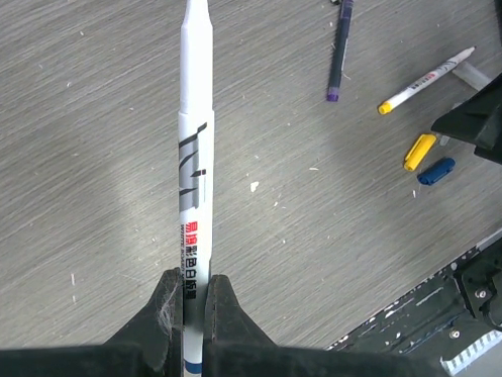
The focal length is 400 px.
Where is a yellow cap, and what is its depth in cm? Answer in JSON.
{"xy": [425, 142], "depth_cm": 40.5}
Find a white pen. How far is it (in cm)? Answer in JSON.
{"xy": [197, 33], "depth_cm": 9.6}
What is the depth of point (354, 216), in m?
0.405
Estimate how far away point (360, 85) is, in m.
0.388
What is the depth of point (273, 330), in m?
0.398
